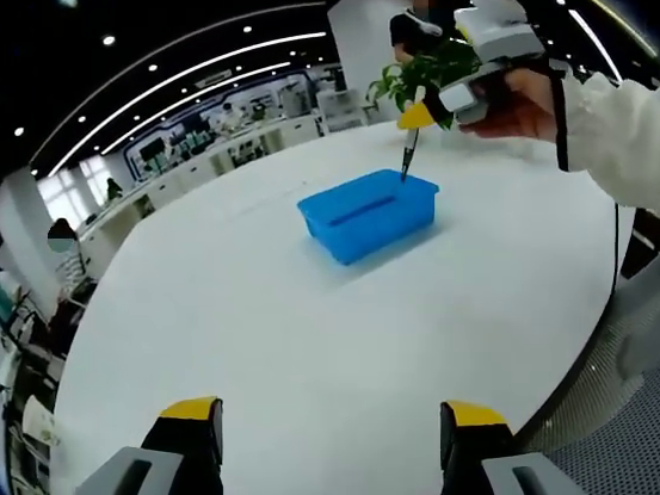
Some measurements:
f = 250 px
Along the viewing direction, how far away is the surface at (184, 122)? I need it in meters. ~4.331 m
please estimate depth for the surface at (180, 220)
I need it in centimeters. ~65.3 cm
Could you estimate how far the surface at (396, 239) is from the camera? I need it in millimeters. ~321 mm
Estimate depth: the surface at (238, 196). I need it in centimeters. ~64.7 cm
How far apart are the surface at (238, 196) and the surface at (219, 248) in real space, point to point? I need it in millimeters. ~266 mm
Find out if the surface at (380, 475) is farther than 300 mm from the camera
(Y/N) N
